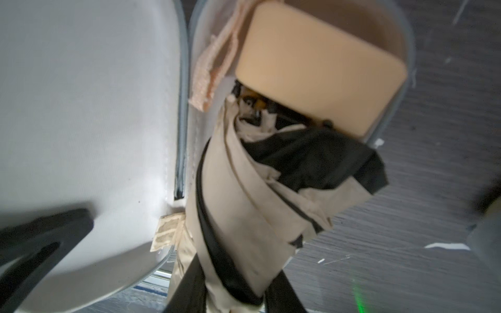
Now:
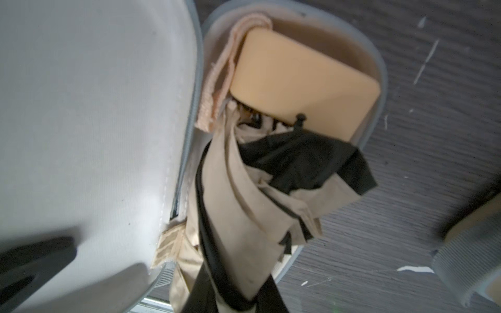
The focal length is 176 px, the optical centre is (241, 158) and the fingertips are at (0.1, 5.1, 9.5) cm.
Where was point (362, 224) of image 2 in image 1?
[385, 200]
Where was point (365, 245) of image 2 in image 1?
[388, 222]
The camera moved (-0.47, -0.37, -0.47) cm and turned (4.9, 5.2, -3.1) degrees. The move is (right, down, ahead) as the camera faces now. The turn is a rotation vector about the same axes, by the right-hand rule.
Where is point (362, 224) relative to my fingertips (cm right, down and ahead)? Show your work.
In image 1: (385, 200)
Lens distortion: small
Without the rotation = (385, 200) rotated by (-4.9, -5.2, 3.1) degrees = (361, 220)
Shift in y = 220 - 224 = -4 px, too small to triangulate
Depth: about 11.0 cm
Right of the camera: about 7.6 cm
Down from the camera: about 3.9 cm
Offset = (right, down, depth) - fingertips = (7.6, 3.9, 11.0) - (0.1, 5.1, 9.5) = (7.5, -1.2, 1.5) cm
Between the fingers? no
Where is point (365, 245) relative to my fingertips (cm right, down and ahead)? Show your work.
In image 1: (388, 222)
Lens distortion: small
Without the rotation = (388, 222) rotated by (-4.9, -5.2, 3.1) degrees = (363, 242)
Shift in y = 242 - 245 = -3 px, too small to triangulate
Depth: about 11.9 cm
Right of the camera: about 8.4 cm
Down from the camera: about 5.5 cm
Offset = (right, down, depth) - fingertips = (8.4, 5.5, 11.9) - (0.1, 5.1, 9.5) = (8.3, 0.4, 2.4) cm
Between the fingers? no
